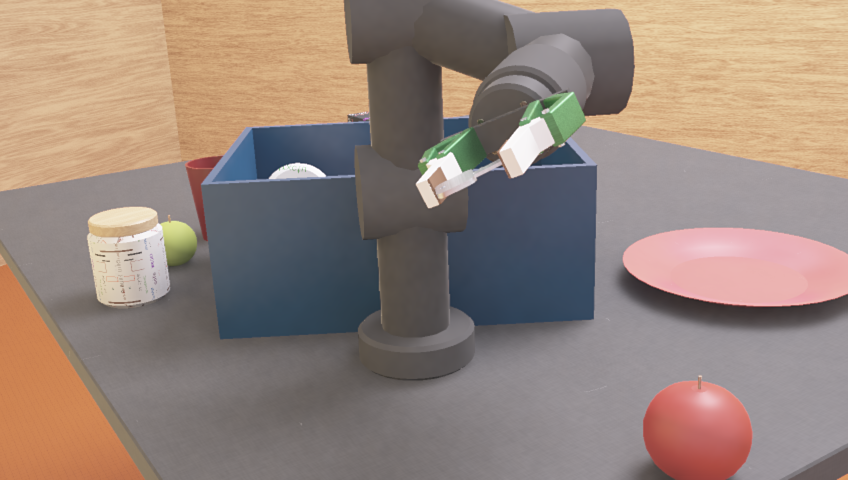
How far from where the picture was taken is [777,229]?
121.8cm

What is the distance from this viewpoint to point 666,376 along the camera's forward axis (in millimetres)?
826

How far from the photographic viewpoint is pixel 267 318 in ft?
3.09

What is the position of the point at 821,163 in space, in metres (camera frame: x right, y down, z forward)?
(1.365, -0.263, 3.057)

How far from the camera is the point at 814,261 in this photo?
3.480 feet

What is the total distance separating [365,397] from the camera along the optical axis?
81.1 cm

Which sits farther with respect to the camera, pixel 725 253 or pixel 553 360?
pixel 725 253

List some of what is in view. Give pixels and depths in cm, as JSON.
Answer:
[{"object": "jar", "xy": [128, 257], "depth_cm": 101.8}, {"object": "key", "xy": [463, 180], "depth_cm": 52.8}]

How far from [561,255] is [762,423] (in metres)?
0.27

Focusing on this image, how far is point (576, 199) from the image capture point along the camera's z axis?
2.996 ft

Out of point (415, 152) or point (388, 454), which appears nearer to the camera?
point (388, 454)

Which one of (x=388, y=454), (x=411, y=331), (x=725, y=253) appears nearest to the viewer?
(x=388, y=454)

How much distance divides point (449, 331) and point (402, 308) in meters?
0.05

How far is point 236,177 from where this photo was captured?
40.97 inches

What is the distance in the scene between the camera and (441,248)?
2.737 ft

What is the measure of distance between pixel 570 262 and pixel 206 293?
442mm

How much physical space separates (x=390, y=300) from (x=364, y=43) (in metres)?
0.24

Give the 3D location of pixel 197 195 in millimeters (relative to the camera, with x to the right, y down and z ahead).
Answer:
(-316, -62, 1244)
